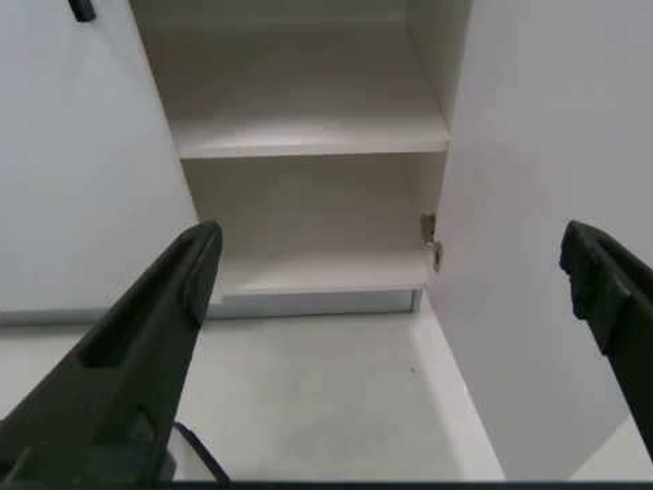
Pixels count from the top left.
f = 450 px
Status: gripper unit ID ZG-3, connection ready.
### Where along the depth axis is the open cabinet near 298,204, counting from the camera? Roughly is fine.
0.89 meters.

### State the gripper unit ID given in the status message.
ZG-3

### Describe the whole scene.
A white cabinet stands open, showing bare shelves inside, with a door swung out on the right and another white panel on the left. Below it is a pale, flat surface. Two black gripper fingers reach in from the left and right edges of the photo.

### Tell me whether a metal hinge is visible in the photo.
Yes, a metal hinge is visible.

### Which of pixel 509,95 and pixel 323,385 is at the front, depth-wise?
Pixel 509,95.

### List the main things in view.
White cabinet, shelves, doors, hinge, black gripper fingers, dark cable

